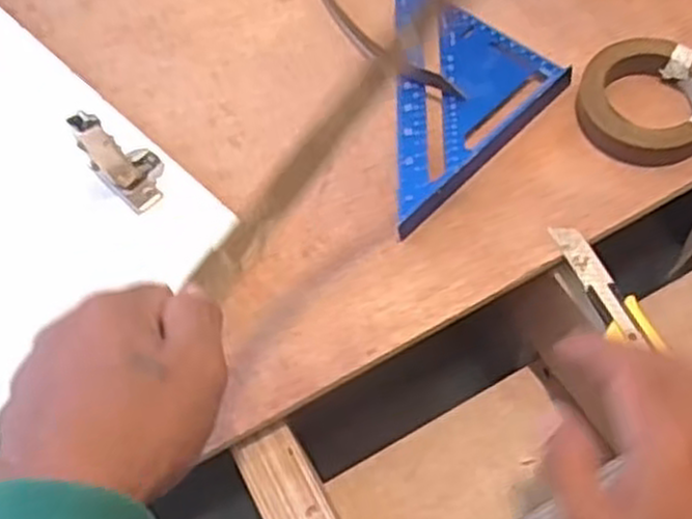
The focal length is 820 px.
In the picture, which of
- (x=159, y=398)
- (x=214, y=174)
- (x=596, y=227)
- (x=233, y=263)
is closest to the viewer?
(x=159, y=398)

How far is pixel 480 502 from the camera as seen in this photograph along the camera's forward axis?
61.8cm

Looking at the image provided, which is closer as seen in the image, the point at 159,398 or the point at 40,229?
the point at 159,398

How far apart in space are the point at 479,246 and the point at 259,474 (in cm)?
20.6

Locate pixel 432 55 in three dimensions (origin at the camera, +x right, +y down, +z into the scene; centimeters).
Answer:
(6.7, -15.7, 62.9)

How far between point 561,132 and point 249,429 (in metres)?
0.301

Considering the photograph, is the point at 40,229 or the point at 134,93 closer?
the point at 40,229

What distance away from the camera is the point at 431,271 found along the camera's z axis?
54.6 cm

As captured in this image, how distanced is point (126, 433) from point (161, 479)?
0.075 ft

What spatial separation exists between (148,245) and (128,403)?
247 mm

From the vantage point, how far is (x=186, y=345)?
13.75 inches

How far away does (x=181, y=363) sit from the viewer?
13.61 inches

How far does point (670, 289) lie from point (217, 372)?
1.616 ft

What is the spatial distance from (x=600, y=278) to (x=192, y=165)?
0.987 ft

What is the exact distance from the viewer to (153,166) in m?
0.587

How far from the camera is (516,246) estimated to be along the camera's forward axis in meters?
0.549

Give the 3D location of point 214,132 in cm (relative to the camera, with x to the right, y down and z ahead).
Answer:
(-9.8, -9.6, 62.5)

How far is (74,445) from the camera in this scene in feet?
1.048

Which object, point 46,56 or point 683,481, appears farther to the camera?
point 46,56

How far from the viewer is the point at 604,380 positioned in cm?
39.8

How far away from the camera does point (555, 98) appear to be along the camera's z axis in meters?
0.598

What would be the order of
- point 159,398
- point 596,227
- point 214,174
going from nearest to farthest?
1. point 159,398
2. point 596,227
3. point 214,174

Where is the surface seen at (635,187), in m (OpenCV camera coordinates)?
(0.202, -0.050, 0.559)
